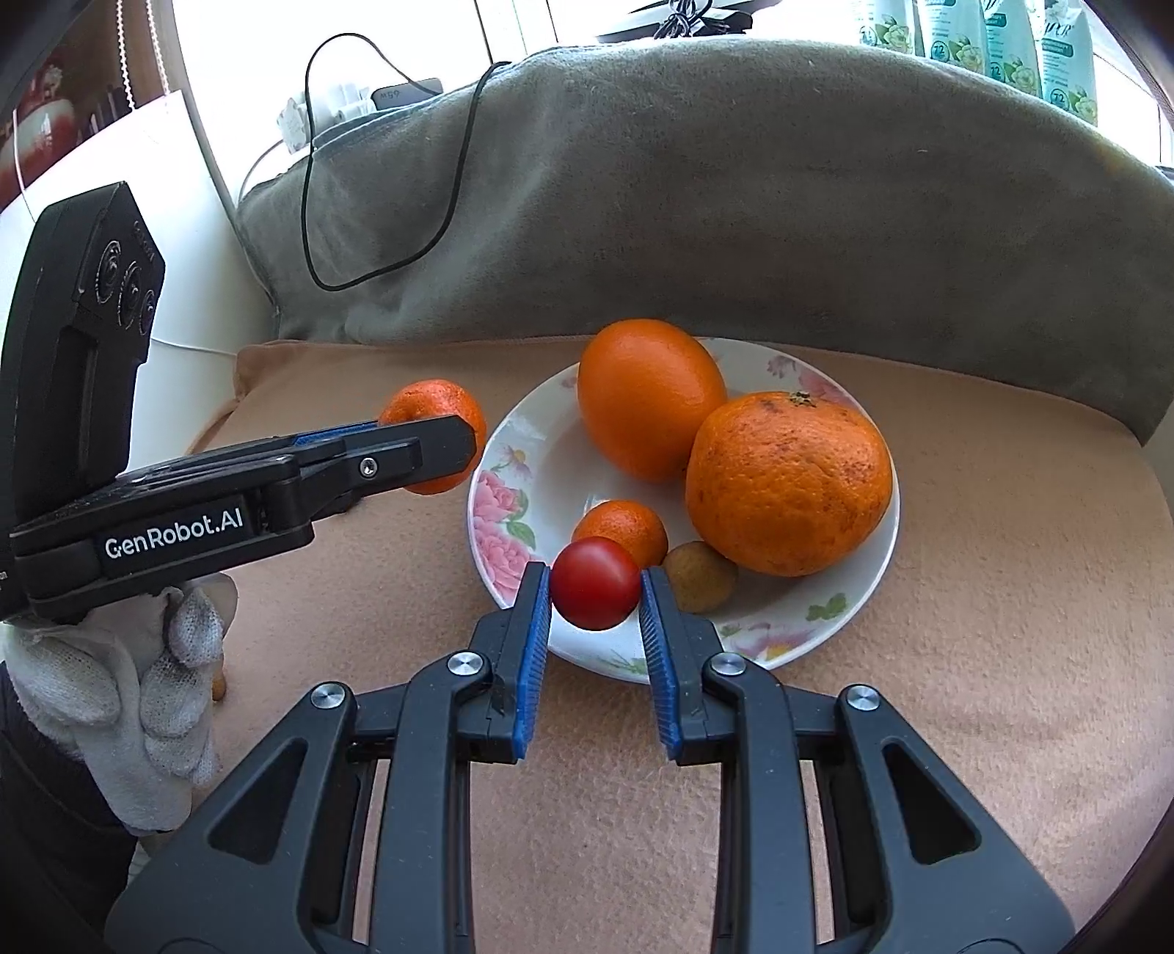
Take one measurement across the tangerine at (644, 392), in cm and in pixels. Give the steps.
Physical size ≈ 6.2 cm
Edge pixels: (606, 458), (681, 329)
Size in pixels = √((681 − 606)² + (458 − 329)²) = 149 px
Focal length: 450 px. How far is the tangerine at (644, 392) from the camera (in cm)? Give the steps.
Distance from the camera = focal length × physical size / size in pixels = 450 × 6.2 / 149 = 18.7 cm
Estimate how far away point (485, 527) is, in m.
0.18
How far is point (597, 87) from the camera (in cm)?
15.9
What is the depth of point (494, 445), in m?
0.21
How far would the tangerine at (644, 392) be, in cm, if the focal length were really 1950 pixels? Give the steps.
Distance from the camera = focal length × physical size / size in pixels = 1950 × 6.2 / 149 = 81.1 cm
